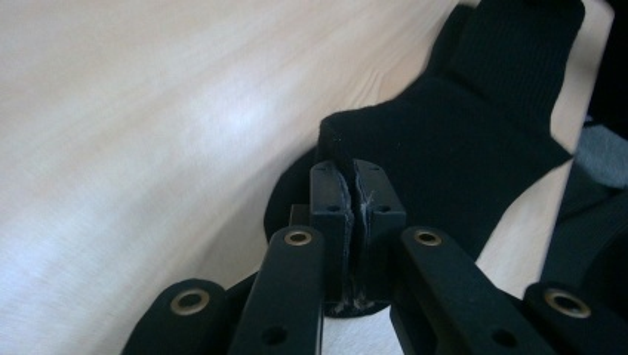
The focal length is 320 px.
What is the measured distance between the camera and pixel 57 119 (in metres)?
0.15

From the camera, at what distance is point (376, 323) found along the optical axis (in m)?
0.14

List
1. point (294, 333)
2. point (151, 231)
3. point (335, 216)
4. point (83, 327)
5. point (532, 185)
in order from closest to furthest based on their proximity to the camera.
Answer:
point (294, 333)
point (335, 216)
point (83, 327)
point (151, 231)
point (532, 185)

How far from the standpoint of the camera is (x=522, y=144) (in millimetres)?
209

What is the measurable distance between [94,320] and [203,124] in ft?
0.32

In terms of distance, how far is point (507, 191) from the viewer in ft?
0.64

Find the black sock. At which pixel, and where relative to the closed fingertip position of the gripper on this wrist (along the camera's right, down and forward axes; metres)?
(461, 124), offset (0.085, -0.042, 0.093)

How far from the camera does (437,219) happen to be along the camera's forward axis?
173mm

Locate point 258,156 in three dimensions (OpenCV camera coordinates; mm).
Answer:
(-29, -11, 166)

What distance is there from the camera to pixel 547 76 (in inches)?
8.88

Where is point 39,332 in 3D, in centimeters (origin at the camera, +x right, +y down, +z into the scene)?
(-9.5, 5.3, 11.0)

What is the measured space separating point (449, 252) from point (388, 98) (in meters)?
0.16

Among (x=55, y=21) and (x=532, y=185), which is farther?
(x=532, y=185)

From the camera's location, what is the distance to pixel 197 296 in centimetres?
6.1

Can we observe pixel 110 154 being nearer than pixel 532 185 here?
Yes

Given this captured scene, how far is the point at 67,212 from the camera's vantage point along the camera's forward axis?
13.0cm

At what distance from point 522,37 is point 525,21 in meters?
0.01

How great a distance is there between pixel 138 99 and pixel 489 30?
0.24 meters
